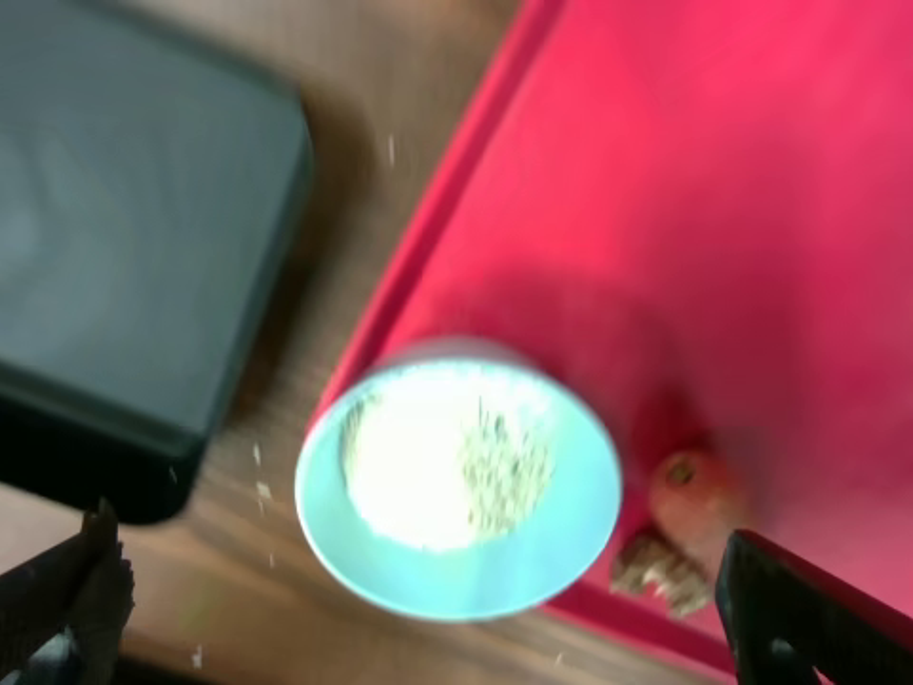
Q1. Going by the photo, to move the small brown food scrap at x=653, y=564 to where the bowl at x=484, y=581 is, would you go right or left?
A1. left

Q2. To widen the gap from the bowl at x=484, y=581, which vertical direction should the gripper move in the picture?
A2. up

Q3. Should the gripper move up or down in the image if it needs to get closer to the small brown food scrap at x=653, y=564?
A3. down

